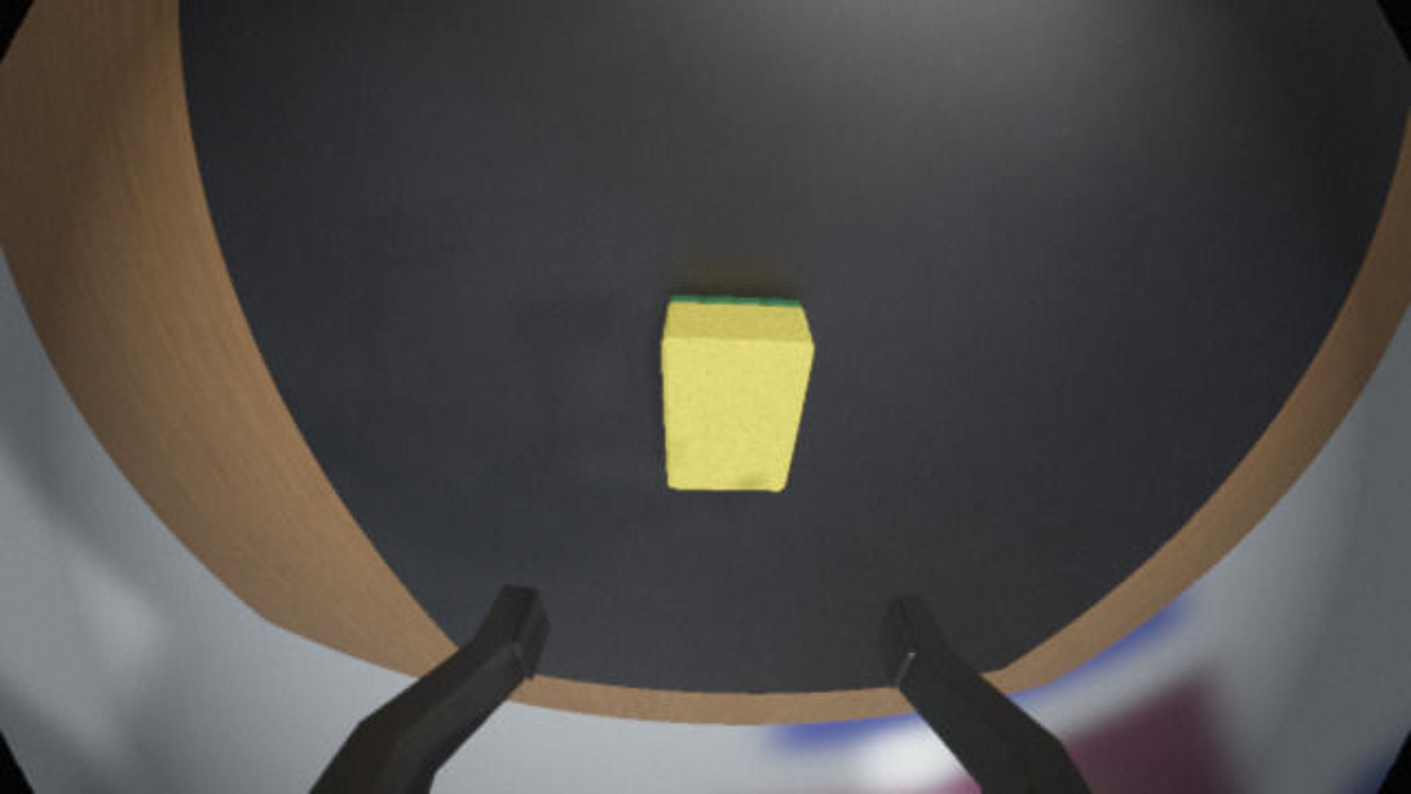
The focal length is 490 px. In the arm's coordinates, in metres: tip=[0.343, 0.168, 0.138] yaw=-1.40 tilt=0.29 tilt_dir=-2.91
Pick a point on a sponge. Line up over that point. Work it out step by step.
Sponge: at (733, 389)
Where the gripper would land: (714, 375)
Gap right in the image ≈ 0.008 m
Gap up in the image ≈ -0.007 m
Image right, in the arm's axes = (cos(yaw), sin(yaw)) = (cos(-1.40), sin(-1.40)) = (0.170, -0.985)
Image up, in the arm's axes = (-sin(yaw), cos(yaw)) = (0.985, 0.170)
Move = gap right * image right + gap up * image up = 0.008 * (0.170, -0.985) + (-0.007) * (0.985, 0.170) = (-0.006, -0.009) m
Goal = tip + move = (0.343, 0.168) + (-0.006, -0.009) = (0.337, 0.159) m
Distance to move = sqrt((-0.006)^2 + (-0.009)^2) = 0.011 m
Already lined up (within 0.02 m)? 0.011 < 0.02, so yes
